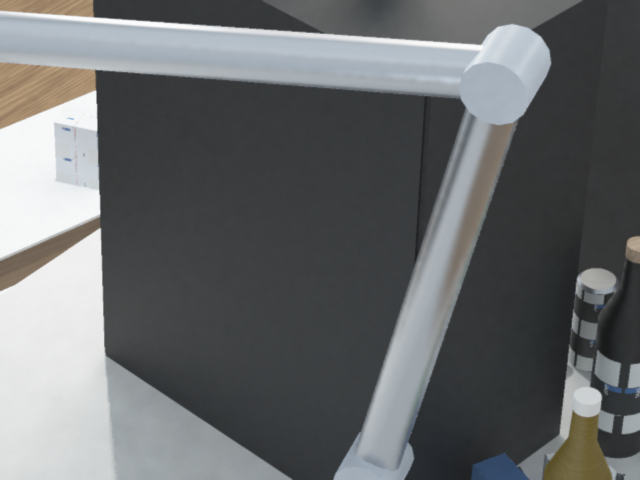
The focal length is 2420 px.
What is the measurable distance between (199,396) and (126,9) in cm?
52.1

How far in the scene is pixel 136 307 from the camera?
9.931ft

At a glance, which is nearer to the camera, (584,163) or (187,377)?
(584,163)

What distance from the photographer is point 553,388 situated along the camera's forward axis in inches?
116.50

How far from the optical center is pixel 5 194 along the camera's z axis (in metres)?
4.146

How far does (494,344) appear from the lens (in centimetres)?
280.1

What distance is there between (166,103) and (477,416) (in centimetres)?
51.7

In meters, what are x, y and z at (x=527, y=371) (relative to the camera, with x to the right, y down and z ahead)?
(0.248, 0.157, 2.890)

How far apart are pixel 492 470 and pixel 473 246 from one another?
0.445m

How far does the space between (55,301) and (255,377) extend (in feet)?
1.381

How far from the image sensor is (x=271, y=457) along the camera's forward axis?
2956 millimetres

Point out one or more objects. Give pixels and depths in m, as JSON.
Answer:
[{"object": "can", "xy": [587, 314], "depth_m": 3.070}]

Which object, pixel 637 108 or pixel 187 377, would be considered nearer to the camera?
pixel 187 377

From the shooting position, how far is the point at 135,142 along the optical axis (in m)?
2.876

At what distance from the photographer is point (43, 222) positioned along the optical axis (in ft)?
13.397

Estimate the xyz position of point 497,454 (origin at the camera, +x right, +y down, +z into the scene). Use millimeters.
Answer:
(214, 259, 2925)

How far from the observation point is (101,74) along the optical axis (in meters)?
2.866

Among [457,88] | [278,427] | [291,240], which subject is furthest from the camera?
[278,427]
